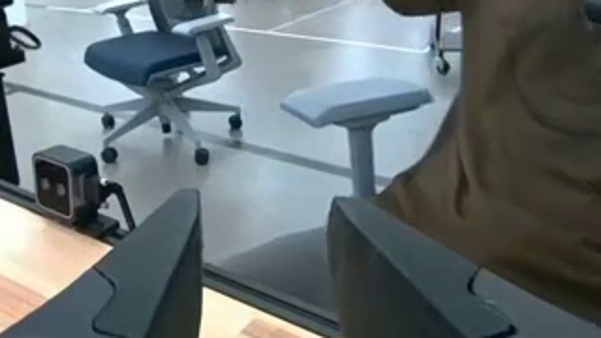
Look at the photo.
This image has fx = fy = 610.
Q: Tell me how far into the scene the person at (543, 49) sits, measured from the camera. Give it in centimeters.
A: 53.6
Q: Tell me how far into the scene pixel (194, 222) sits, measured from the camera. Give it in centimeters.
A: 9.1
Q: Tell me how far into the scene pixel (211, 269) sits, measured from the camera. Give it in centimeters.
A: 40.1
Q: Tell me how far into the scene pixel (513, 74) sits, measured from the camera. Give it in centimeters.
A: 56.4
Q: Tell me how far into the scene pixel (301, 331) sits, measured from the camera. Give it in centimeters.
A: 35.6
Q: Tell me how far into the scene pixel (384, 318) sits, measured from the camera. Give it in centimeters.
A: 8.4
